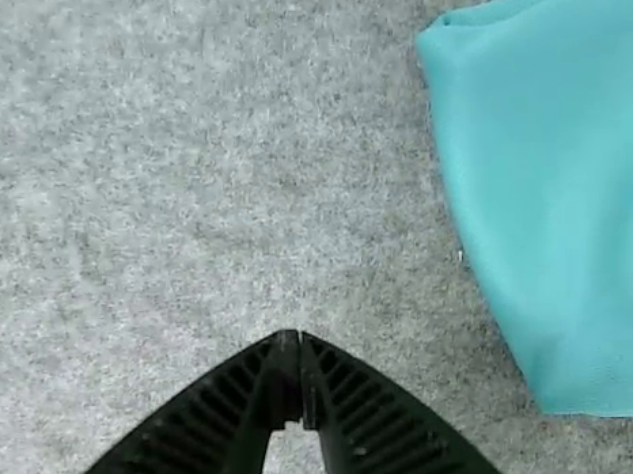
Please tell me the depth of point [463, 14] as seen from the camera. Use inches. 7.8 inches or so.
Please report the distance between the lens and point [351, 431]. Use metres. Approximately 0.099 metres.
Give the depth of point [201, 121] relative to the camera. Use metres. The camera is 0.210 metres from point [201, 121].
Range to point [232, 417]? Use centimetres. Maybe 10.4 centimetres.
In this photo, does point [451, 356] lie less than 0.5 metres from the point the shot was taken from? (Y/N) Y.
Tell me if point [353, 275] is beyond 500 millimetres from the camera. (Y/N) N.
